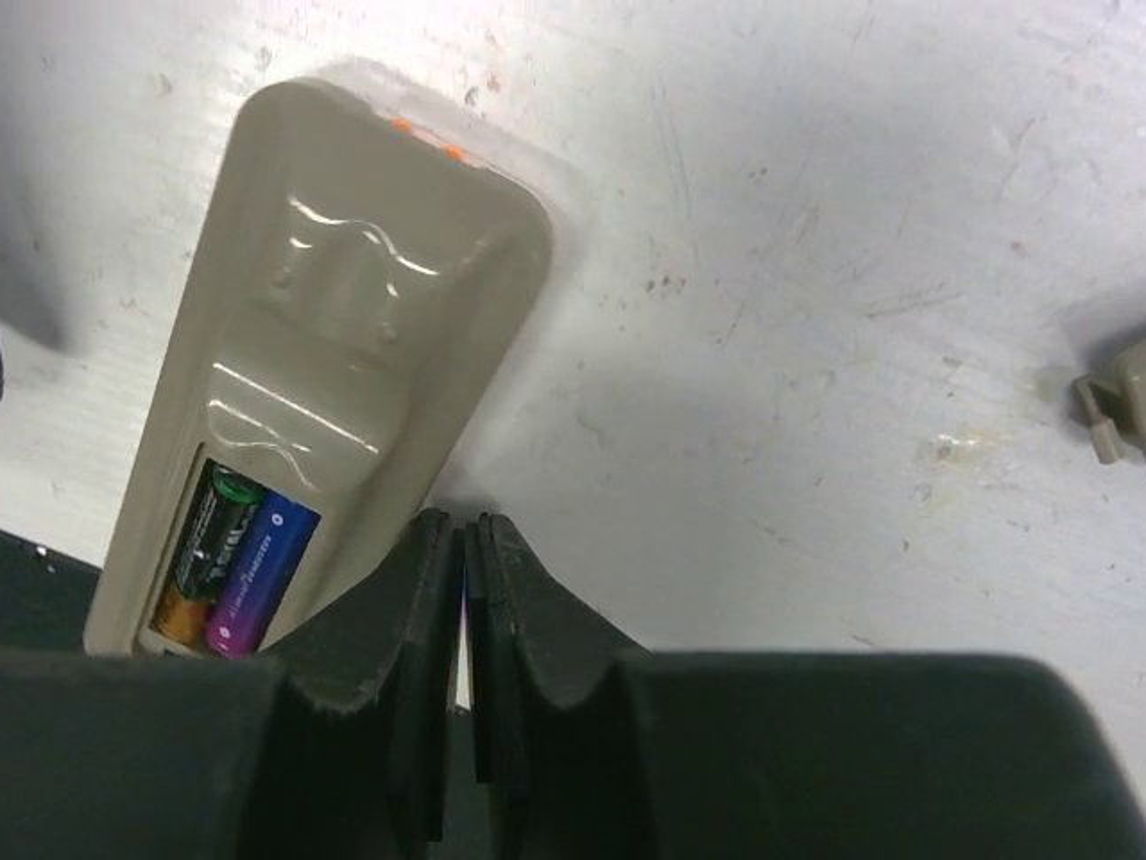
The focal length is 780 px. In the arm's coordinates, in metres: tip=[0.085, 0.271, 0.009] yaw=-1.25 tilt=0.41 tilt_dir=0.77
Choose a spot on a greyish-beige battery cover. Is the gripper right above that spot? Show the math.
Greyish-beige battery cover: at (375, 246)
Where the gripper would land: (461, 524)
Offset right in the image: about -0.009 m
Offset up in the image: about 0.058 m
Image right, in the arm's axes = (cos(yaw), sin(yaw)) = (cos(-1.25), sin(-1.25)) = (0.315, -0.949)
Image up, in the arm's axes = (-sin(yaw), cos(yaw)) = (0.949, 0.315)
Move = offset right * image right + offset up * image up = -0.009 * (0.315, -0.949) + 0.058 * (0.949, 0.315) = (0.052, 0.027) m
Goal = tip + move = (0.085, 0.271) + (0.052, 0.027) = (0.137, 0.298) m
Length of the move = sqrt(0.052^2 + 0.027^2) = 0.059 m
Lined up (within 0.02 m)? 0.059 >= 0.02, so no
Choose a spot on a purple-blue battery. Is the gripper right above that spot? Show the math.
Purple-blue battery: at (280, 529)
Where the gripper would land: (461, 524)
Offset right in the image: about -0.028 m
Offset up in the image: about 0.009 m
Image right, in the arm's axes = (cos(yaw), sin(yaw)) = (cos(-1.25), sin(-1.25)) = (0.315, -0.949)
Image up, in the arm's axes = (-sin(yaw), cos(yaw)) = (0.949, 0.315)
Move = offset right * image right + offset up * image up = -0.028 * (0.315, -0.949) + 0.009 * (0.949, 0.315) = (0.000, 0.029) m
Goal = tip + move = (0.085, 0.271) + (0.000, 0.029) = (0.085, 0.300) m
Length of the move = sqrt(0.000^2 + 0.029^2) = 0.029 m
Lined up (within 0.02 m)? 0.029 >= 0.02, so no
